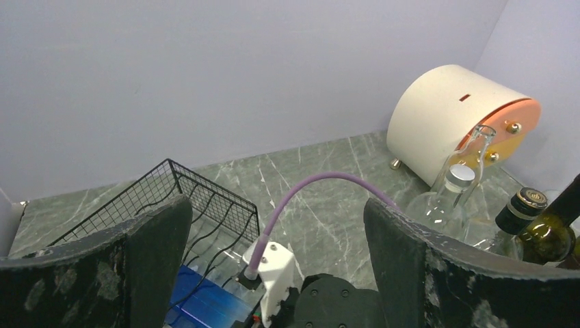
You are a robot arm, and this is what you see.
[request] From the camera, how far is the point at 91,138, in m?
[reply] 0.599 meters.
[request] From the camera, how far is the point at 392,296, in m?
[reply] 0.111 meters.
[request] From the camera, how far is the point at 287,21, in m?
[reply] 0.578 meters.
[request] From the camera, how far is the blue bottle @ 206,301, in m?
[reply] 0.426 meters.
